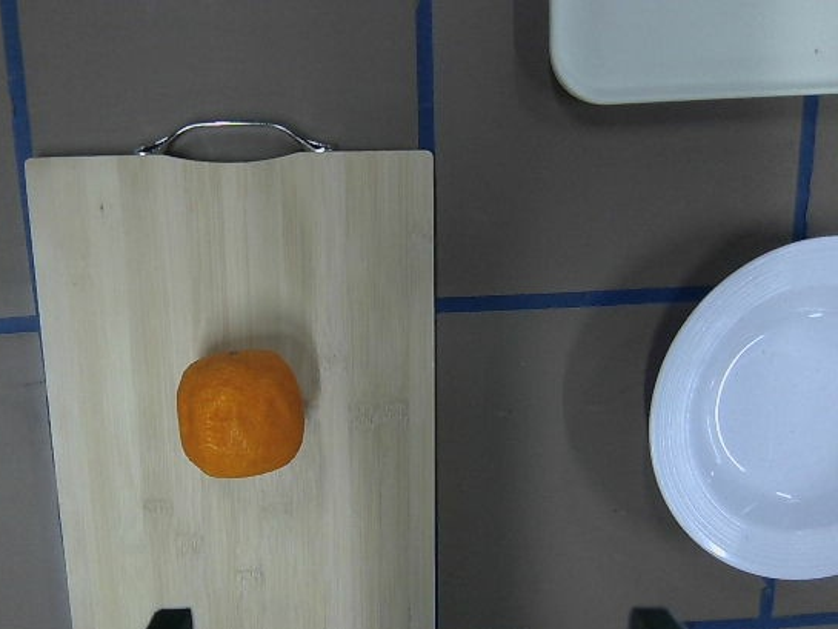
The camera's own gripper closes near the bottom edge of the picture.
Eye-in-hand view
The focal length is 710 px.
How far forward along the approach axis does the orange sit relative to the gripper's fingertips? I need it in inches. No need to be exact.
9 in
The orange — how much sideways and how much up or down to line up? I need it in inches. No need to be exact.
Left 3 in, then up 0 in
